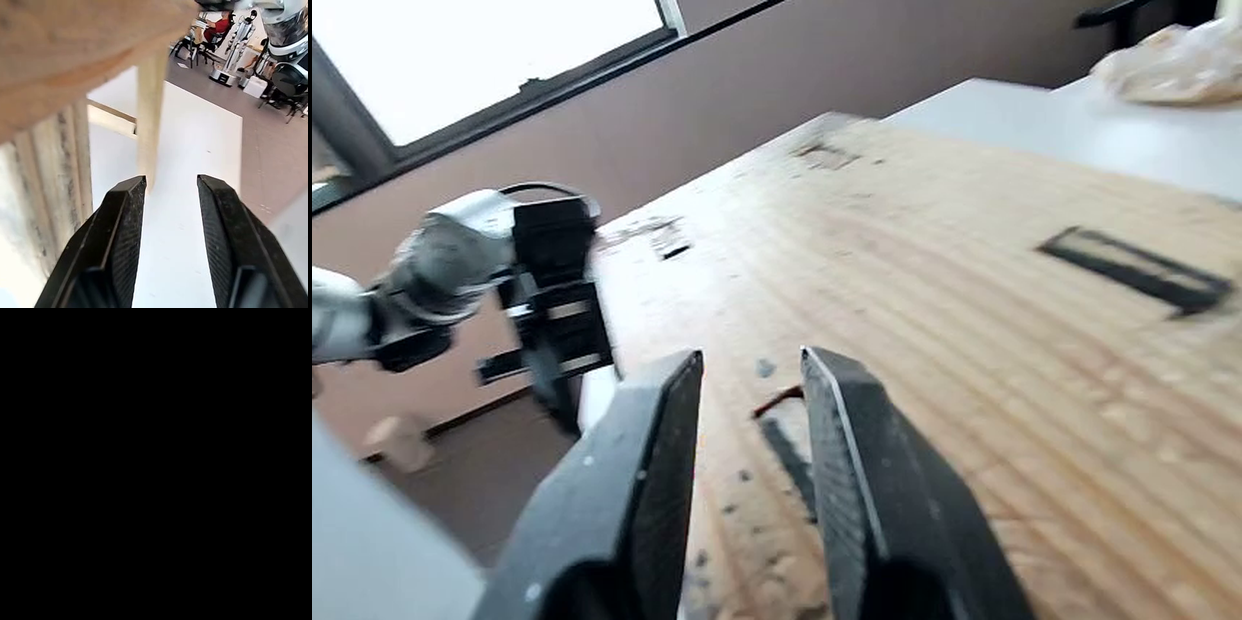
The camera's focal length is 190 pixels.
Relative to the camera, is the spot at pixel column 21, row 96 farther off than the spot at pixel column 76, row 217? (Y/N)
N

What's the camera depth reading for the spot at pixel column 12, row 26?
0.058 m

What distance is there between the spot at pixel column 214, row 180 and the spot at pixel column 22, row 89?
0.076 m

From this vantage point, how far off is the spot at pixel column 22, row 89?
0.064 m

